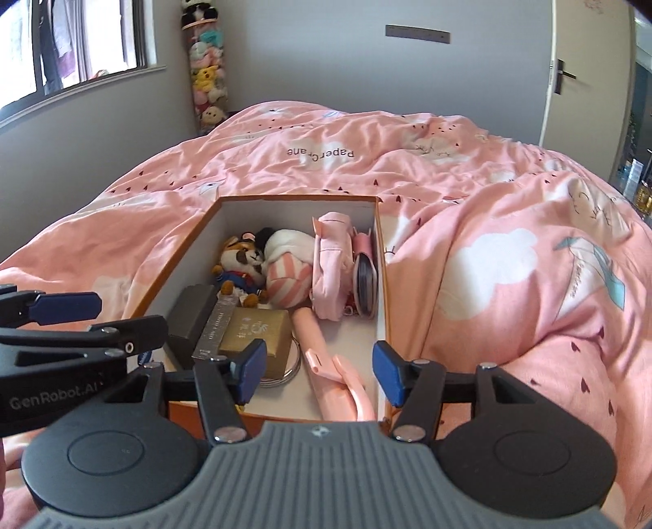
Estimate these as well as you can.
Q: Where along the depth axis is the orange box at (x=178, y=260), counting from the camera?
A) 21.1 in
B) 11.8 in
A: B
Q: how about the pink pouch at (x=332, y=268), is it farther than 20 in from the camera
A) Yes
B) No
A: B
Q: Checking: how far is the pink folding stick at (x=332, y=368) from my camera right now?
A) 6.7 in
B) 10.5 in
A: B
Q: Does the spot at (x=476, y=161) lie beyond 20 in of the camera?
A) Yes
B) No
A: A
